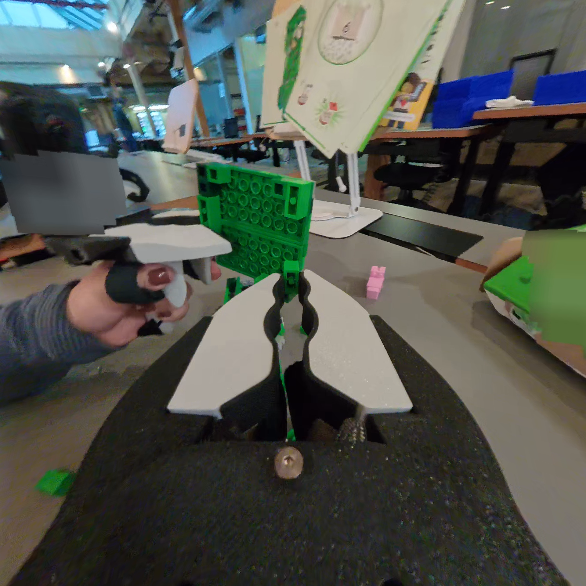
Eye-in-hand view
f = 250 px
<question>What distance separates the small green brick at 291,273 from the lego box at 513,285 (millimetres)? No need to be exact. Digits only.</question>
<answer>224</answer>
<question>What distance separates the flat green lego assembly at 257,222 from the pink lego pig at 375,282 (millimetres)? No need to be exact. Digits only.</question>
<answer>199</answer>
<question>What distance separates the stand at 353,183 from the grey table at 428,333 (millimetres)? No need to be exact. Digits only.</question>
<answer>325</answer>
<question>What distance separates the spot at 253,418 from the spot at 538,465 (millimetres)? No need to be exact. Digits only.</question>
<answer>191</answer>
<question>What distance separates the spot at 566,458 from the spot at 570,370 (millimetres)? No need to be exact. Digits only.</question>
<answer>83</answer>
